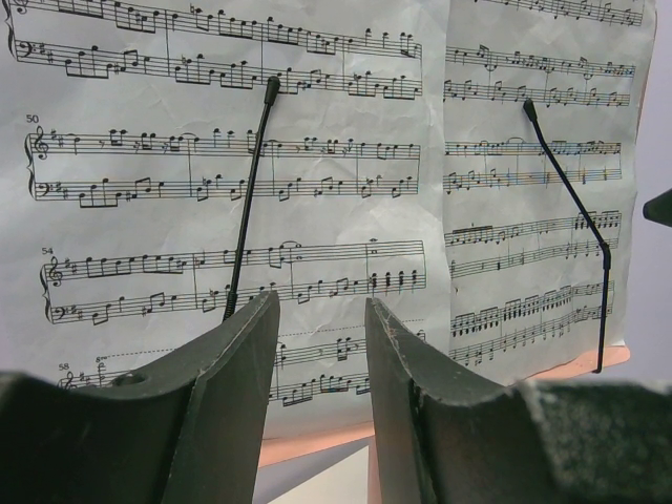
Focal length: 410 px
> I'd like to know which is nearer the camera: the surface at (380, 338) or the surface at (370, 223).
surface at (380, 338)
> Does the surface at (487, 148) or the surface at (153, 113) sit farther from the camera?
surface at (487, 148)
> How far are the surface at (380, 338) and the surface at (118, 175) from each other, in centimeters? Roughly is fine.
14
